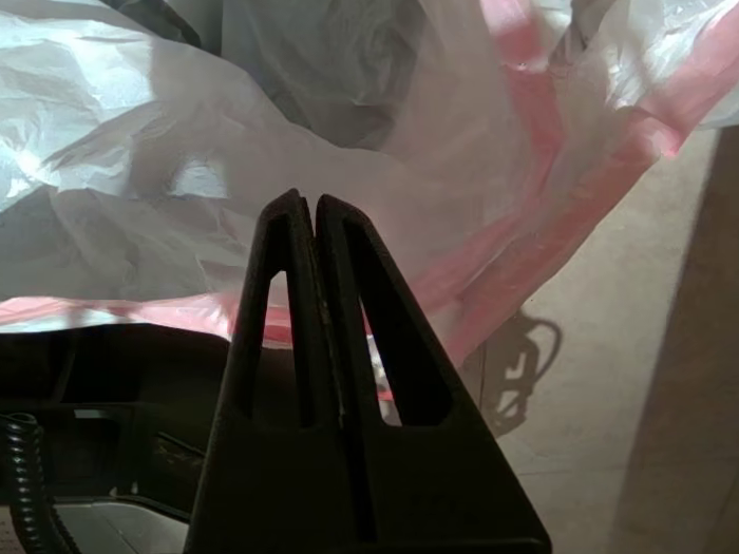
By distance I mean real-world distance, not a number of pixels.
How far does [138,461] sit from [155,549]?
0.187 feet

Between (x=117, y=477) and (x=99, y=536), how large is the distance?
41 millimetres

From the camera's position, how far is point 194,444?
1.481 feet

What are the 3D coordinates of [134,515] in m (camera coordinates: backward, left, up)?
(-0.399, 0.141, -0.144)

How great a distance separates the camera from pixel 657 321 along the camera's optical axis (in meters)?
0.688

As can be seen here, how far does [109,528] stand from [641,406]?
560mm

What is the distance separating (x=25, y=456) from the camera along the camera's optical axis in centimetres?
35.9

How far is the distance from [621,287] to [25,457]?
1.706ft

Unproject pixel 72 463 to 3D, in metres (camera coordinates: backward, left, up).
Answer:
(-0.407, 0.185, -0.117)

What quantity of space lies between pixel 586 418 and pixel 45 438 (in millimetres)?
554

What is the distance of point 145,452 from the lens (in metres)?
0.420

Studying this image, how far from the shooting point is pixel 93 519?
0.398m

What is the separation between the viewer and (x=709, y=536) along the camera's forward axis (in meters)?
0.912

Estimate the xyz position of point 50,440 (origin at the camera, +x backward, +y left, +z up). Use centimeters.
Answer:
(-41.9, 20.6, -10.6)

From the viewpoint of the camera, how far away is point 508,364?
27.93 inches

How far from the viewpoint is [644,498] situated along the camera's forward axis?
0.856 meters

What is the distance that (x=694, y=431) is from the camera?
30.99 inches
